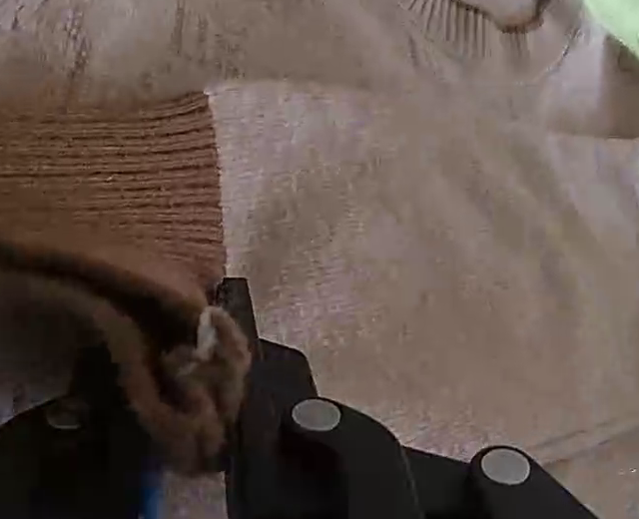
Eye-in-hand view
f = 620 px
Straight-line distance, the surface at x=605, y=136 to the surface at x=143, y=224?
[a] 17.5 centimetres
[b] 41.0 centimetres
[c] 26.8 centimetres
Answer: c
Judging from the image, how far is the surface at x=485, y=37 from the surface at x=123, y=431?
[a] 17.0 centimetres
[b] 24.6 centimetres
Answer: b
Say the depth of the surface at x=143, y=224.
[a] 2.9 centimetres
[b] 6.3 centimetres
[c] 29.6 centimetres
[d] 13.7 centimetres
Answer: d
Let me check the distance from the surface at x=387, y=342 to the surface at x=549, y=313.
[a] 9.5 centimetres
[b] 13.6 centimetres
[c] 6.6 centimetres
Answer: a
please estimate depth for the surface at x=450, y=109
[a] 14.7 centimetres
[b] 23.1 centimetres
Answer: b
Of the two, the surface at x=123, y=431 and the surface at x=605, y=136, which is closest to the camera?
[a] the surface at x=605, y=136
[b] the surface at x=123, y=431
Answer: b
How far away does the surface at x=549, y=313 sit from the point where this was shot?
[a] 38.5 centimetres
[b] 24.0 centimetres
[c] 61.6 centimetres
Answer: b
